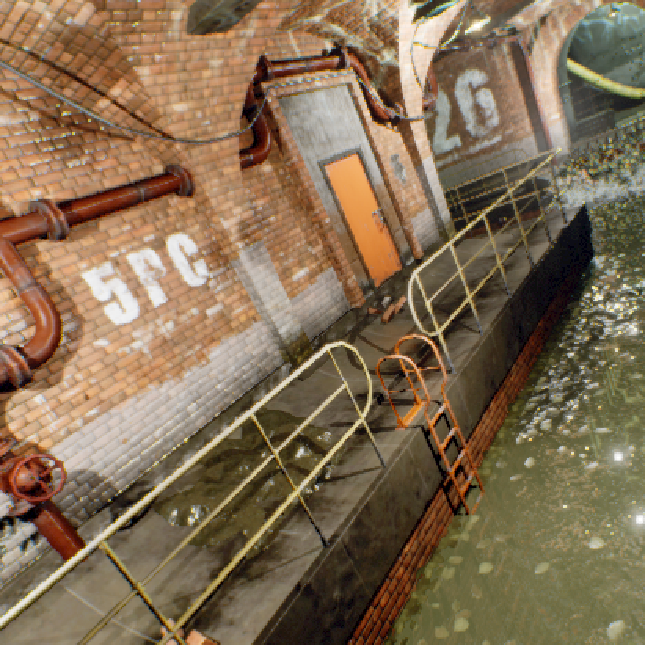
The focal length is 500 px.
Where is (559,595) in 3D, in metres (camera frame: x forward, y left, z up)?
(6.96, -3.65, -4.20)

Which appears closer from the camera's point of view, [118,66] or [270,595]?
[270,595]

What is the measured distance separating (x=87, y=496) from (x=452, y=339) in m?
4.75

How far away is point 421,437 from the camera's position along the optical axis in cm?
501

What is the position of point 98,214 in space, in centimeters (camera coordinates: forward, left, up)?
(545, 220, 104)

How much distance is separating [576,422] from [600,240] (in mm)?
9187

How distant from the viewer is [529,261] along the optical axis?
829cm

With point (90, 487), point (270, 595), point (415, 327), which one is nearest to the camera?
point (270, 595)

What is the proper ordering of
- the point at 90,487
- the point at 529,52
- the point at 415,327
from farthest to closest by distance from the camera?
the point at 529,52, the point at 415,327, the point at 90,487

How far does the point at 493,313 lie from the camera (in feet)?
23.5

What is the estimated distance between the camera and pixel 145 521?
16.2ft

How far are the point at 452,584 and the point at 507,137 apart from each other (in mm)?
16804

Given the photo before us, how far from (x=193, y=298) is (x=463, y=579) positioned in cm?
450

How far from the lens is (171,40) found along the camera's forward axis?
5.35 m

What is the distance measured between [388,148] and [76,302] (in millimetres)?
6625

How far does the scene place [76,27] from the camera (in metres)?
4.78

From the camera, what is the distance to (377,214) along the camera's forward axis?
9.02 metres

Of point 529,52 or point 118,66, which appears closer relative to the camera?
point 118,66

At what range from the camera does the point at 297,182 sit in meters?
7.76

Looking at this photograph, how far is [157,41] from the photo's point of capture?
5232 millimetres

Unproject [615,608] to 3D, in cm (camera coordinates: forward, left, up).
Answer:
(680, -449, -436)

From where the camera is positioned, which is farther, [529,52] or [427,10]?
[529,52]

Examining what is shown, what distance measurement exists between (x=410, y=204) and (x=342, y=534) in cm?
747
